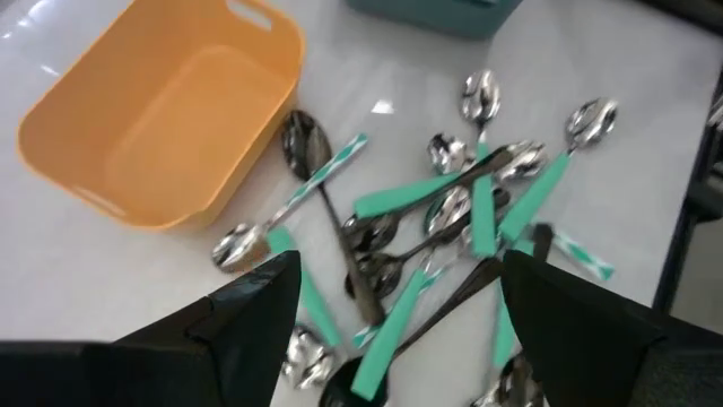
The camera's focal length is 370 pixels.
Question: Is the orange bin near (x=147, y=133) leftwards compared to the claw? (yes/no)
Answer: Yes.

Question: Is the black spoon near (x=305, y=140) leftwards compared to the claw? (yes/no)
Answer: Yes.

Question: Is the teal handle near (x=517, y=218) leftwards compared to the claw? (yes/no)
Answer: No.

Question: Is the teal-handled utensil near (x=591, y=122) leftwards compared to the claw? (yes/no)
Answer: No.

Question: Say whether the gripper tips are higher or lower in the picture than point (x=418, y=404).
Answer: Higher.

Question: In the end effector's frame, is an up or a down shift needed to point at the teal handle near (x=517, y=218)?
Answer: Down.

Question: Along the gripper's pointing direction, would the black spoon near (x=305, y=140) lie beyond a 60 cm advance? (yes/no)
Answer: No.

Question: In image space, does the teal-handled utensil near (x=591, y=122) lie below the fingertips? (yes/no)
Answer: No.

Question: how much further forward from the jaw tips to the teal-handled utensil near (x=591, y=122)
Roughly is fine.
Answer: 27 cm.

